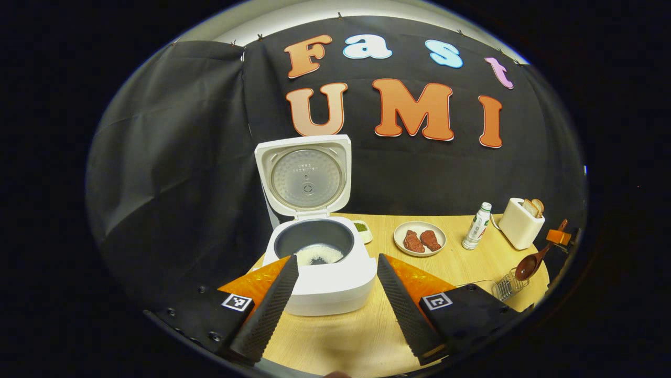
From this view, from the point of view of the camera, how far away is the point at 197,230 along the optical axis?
553 millimetres

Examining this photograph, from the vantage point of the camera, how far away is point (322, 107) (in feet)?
2.32

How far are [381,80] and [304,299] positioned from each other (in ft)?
2.77

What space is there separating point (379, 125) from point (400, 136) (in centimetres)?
10.3

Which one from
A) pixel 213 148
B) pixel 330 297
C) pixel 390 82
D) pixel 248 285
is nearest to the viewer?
pixel 248 285

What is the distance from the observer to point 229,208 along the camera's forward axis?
2.518 ft

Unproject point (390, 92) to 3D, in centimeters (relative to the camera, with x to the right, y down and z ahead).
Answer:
(23.2, -46.8, 55.1)

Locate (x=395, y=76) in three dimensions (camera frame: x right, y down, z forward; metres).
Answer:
(0.255, -0.549, 0.509)

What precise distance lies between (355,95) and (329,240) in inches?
26.41

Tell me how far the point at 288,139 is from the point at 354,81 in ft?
1.63

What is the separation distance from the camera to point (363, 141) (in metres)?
0.70

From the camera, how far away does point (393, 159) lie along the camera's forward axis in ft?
2.23

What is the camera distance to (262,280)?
94 mm

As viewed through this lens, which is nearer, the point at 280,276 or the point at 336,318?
the point at 280,276

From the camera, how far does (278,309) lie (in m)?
0.08

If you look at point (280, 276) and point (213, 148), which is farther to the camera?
point (213, 148)

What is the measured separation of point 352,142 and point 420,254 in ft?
1.92

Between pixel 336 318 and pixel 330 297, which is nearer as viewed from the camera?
pixel 330 297

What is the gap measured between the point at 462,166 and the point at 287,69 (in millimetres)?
1043

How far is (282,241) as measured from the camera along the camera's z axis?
424mm

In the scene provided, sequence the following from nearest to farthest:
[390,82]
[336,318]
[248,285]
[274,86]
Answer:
1. [248,285]
2. [336,318]
3. [390,82]
4. [274,86]

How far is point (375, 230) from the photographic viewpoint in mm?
653

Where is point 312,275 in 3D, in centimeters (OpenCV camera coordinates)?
(-4.0, 16.9, 26.3)
